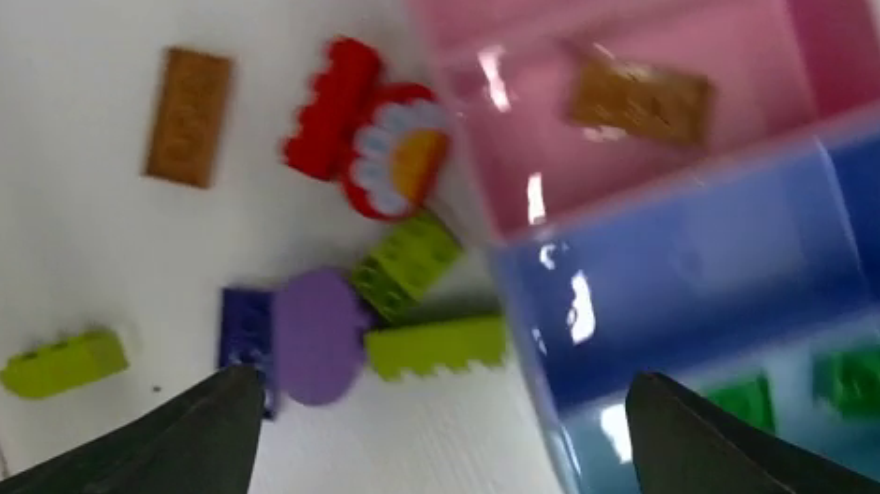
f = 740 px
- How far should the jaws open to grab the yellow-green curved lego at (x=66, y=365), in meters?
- Maybe 0.022 m.
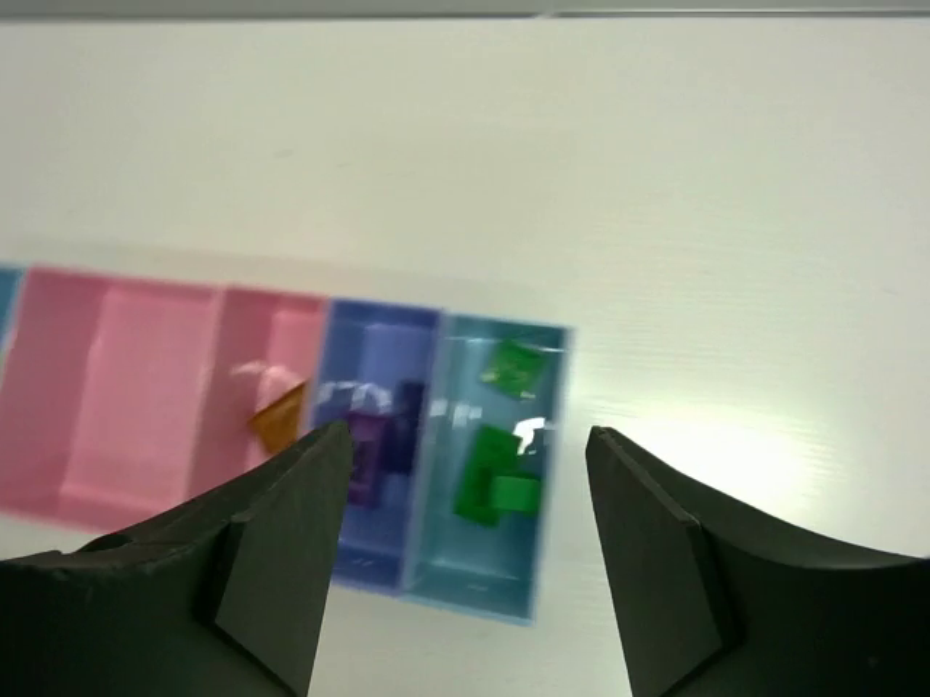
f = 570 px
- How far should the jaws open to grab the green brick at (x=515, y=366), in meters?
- Maybe 0.033 m.
